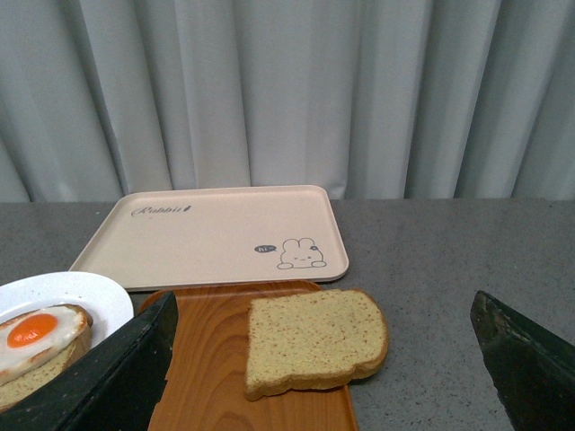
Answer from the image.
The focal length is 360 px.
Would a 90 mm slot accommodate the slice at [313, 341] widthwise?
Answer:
nope
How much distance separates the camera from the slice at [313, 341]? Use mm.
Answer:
354
